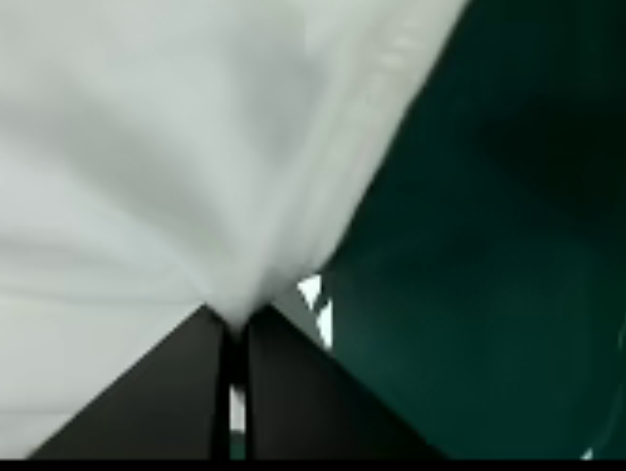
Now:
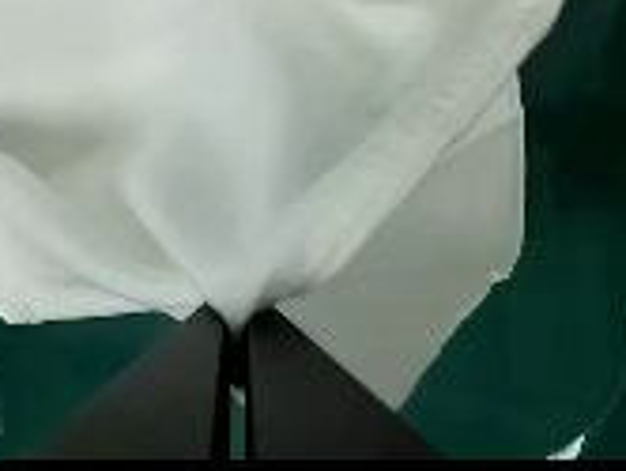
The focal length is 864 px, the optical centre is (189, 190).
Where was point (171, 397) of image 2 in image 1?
on the gripper
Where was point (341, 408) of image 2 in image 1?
on the gripper
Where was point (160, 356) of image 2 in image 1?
on the gripper
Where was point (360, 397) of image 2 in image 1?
on the gripper
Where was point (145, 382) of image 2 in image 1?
on the gripper
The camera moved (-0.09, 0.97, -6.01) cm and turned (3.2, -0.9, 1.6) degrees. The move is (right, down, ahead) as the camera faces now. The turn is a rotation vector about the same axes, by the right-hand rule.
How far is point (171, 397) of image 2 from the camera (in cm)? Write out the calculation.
In image 1: it moves with the camera, so can't triangulate
Depth ≈ 12.0 cm
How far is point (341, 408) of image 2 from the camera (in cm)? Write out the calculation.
In image 1: it moves with the camera, so can't triangulate
Depth ≈ 11.8 cm
